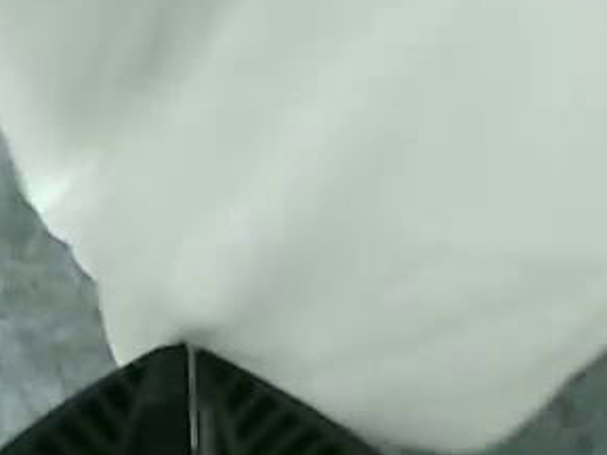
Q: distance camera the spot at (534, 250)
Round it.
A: About 0.14 metres.
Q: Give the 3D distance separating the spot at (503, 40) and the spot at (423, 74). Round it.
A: About 0.01 metres.
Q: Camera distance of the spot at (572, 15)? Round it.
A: About 0.13 metres.
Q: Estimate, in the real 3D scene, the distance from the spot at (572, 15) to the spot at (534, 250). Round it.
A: About 0.03 metres.
